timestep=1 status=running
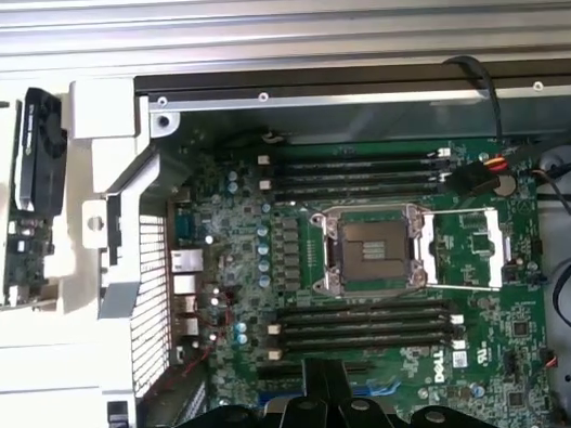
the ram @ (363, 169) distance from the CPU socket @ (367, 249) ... 6.8 cm.
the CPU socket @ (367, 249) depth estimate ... 35.8 cm.
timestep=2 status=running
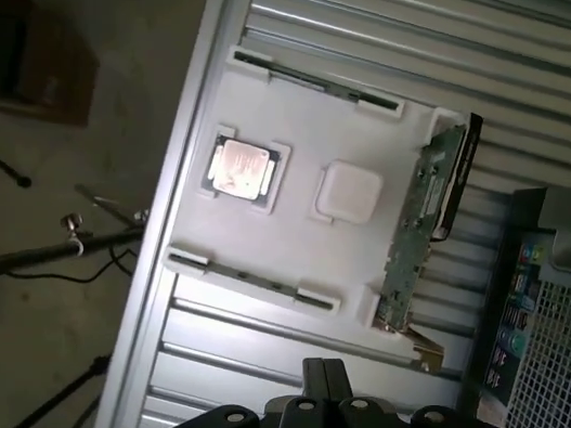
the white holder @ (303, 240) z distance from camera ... 35.5 cm.
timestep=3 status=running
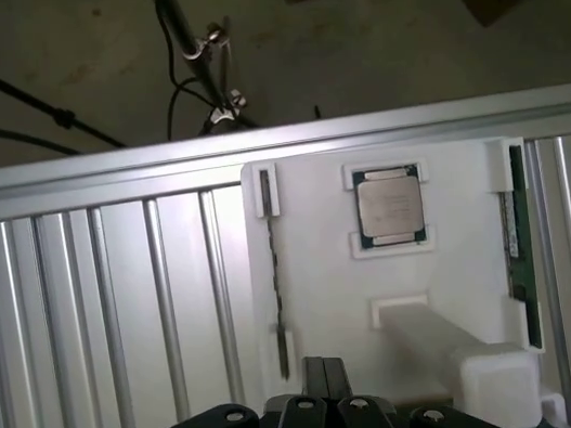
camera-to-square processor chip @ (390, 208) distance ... 28.6 cm.
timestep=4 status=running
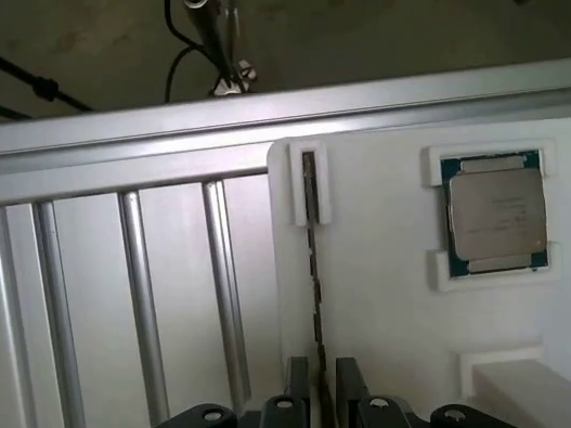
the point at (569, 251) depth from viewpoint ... 19.8 cm.
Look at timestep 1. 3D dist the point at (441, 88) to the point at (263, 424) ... 17.7 cm.
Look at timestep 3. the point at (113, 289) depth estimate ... 30.2 cm.
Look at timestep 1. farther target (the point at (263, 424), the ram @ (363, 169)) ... The ram @ (363, 169).
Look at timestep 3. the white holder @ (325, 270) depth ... 29.6 cm.
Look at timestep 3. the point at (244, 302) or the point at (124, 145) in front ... The point at (244, 302).
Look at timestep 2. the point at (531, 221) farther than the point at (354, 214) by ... 9.9 cm.
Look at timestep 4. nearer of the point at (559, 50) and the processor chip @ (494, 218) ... The processor chip @ (494, 218).
